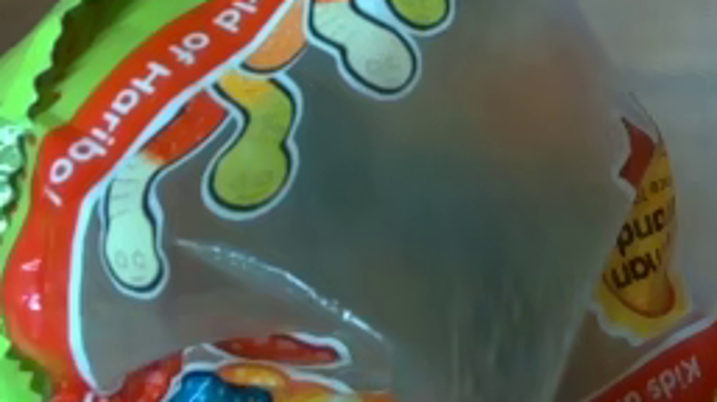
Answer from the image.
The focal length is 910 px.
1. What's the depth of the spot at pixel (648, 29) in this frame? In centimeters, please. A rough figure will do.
around 32 cm
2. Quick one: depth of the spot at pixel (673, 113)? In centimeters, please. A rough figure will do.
around 32 cm
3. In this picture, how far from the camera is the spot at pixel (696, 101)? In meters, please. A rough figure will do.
around 0.32 m
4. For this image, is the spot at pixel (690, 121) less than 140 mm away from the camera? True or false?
false
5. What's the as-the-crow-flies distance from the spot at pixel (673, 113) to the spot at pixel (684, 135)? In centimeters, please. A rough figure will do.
around 1 cm
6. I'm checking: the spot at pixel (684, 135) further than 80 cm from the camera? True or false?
false
